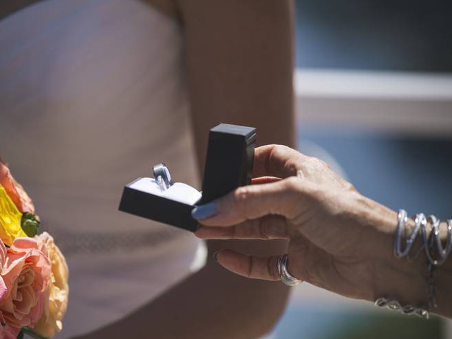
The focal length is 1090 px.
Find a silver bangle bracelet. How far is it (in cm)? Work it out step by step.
Location: (430, 252)
Edges: (409, 314), (431, 215)
Size in the image = √((431 − 409)² + (314 − 215)²) = 101 px
Real size ≈ 5.9 cm
Distance = focal length × real size ÷ size in the image = 1090 × 5.9 ÷ 101 = 63.7 cm
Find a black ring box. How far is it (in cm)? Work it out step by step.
Location: (214, 180)
Edges: (136, 215), (254, 143)
Size in the image = √((254 − 136)² + (215 − 143)²) = 138 px
Real size ≈ 8.4 cm
Distance = focal length × real size ÷ size in the image = 1090 × 8.4 ÷ 138 = 66.3 cm
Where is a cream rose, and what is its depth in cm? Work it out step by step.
Location: (53, 288)
Edges: (50, 338), (53, 239)
Size in the image = √((53 − 50)² + (338 − 239)²) = 99 px
Real size ≈ 6.7 cm
Distance = focal length × real size ÷ size in the image = 1090 × 6.7 ÷ 99 = 73.8 cm
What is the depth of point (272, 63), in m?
0.865
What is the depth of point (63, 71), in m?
0.927
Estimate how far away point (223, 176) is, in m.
0.648
